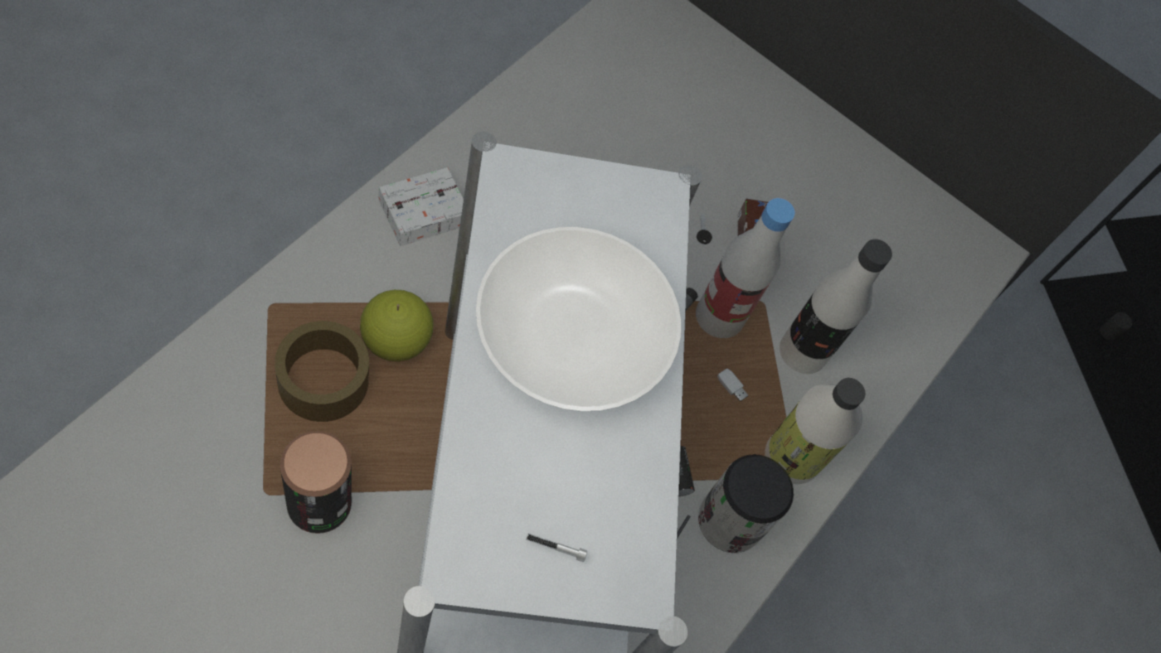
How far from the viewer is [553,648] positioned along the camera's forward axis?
3.312 feet

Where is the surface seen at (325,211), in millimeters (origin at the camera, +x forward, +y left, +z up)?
(2165, 466, 210)

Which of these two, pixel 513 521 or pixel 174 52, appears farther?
pixel 174 52

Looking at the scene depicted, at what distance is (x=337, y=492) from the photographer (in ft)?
3.69

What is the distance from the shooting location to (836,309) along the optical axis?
1270 mm

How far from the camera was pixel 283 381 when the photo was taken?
4.039 feet

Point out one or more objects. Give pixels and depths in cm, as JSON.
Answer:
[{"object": "plug", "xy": [732, 384], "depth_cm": 136.3}]

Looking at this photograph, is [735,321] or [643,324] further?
[735,321]

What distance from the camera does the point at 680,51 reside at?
1.59 m

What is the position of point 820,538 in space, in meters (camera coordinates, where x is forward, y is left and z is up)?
(2.029, -0.411, -0.363)

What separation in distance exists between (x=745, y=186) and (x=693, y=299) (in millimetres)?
197

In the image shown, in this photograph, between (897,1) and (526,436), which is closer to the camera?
(526,436)

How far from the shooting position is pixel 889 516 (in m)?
2.07

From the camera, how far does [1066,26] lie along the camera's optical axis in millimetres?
2712

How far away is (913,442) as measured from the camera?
2.15m

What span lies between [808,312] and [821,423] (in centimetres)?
15.3

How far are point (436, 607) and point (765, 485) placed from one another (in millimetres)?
459

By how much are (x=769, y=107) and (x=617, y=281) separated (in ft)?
2.27
